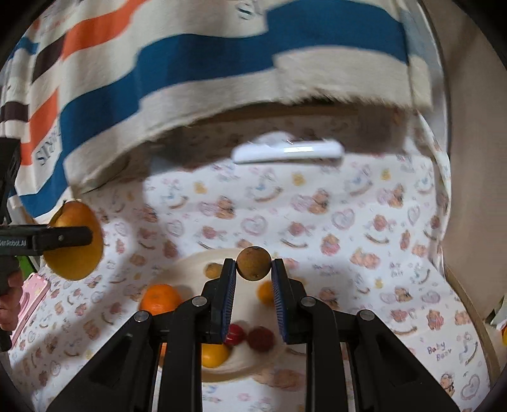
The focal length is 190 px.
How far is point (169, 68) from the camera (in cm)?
14.6
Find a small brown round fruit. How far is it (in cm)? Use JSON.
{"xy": [254, 259], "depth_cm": 11.5}
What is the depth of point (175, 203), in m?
0.28
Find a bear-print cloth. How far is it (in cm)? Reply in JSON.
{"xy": [358, 228], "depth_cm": 26.0}
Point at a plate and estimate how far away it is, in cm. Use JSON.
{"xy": [185, 275], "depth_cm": 25.9}
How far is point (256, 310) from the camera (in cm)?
20.5
